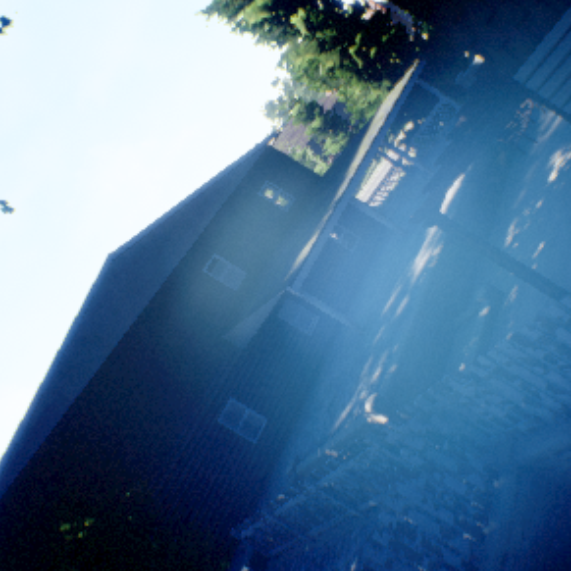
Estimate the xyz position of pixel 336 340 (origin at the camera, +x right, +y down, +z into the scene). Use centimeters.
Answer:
(208, 213, 2541)

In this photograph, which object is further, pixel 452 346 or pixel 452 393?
pixel 452 346

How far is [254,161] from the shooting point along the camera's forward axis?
95.5ft

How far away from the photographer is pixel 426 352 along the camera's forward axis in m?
14.3

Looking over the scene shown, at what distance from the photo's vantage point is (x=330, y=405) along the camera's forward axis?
19.4 metres

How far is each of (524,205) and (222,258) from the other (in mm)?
13342

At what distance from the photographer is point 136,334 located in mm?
23125

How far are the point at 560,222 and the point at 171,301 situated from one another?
599 inches

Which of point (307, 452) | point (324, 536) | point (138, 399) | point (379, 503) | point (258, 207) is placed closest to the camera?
point (379, 503)

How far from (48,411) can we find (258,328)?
7.36 meters

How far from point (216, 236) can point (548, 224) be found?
50.6ft

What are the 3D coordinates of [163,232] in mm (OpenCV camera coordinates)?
(-4919, -2228, 25604)

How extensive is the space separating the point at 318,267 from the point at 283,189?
428 cm

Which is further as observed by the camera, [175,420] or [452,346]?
[175,420]

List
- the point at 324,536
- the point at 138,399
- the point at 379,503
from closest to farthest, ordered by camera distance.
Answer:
the point at 379,503 < the point at 324,536 < the point at 138,399

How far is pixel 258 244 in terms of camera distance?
26.9 meters

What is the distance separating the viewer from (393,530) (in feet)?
22.7

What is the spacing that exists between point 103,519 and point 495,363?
12685mm

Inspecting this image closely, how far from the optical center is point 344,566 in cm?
1098

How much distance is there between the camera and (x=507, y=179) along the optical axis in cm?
1881

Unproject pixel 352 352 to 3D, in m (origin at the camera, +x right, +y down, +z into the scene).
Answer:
(2.23, 2.15, 20.92)

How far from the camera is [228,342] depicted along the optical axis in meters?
24.2

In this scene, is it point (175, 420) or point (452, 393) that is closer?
point (452, 393)
